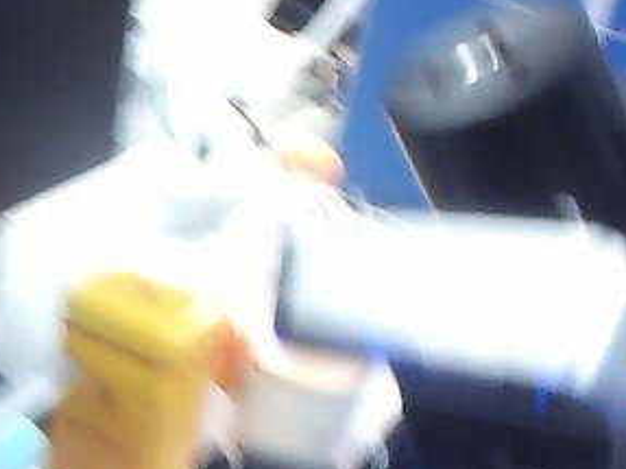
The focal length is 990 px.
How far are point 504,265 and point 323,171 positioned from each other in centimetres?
70.7

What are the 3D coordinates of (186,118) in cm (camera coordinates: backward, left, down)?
(-84.3, 10.9, -9.9)

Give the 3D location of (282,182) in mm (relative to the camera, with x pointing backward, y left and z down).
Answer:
(-817, 25, -43)

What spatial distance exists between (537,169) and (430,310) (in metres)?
0.080

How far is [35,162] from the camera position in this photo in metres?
0.541

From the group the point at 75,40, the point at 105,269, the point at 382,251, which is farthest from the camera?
the point at 105,269

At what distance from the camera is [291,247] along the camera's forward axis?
8.33 inches

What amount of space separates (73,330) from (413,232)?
40.6cm

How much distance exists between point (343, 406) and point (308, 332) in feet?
1.512

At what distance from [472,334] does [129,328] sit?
15.31 inches

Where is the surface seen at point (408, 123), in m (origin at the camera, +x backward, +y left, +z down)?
(-0.271, -0.026, -0.031)

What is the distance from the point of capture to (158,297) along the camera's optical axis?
58.4 centimetres

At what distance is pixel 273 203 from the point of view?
0.780 m

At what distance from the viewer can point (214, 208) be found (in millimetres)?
696

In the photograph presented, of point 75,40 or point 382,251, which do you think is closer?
point 382,251

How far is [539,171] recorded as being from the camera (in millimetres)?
263

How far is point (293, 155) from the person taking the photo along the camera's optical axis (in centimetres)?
90.1

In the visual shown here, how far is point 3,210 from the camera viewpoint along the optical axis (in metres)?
0.529

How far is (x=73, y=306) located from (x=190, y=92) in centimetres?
31.3

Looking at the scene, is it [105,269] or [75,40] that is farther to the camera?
[105,269]

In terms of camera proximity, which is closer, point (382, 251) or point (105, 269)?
point (382, 251)

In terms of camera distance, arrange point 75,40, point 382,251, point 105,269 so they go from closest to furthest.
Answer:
point 382,251 < point 75,40 < point 105,269

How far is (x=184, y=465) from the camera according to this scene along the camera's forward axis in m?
0.620
